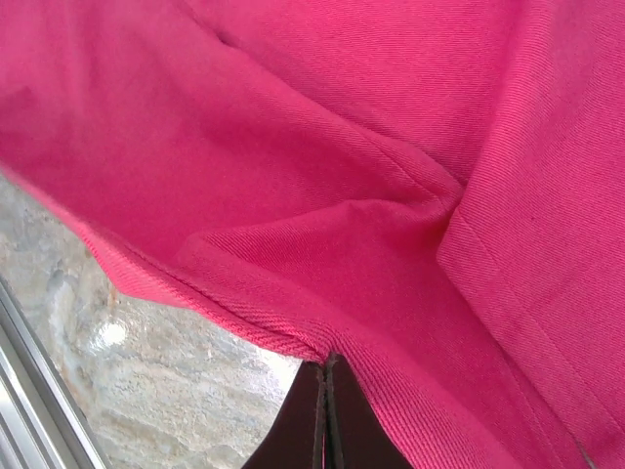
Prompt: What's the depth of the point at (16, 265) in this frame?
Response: around 35.7 cm

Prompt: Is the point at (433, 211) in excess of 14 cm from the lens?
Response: yes

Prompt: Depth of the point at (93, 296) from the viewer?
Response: around 32.5 cm

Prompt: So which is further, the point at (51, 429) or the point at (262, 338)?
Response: the point at (51, 429)

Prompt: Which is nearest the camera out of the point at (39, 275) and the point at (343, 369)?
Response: the point at (343, 369)

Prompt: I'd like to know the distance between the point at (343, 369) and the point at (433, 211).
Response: around 16.0 cm

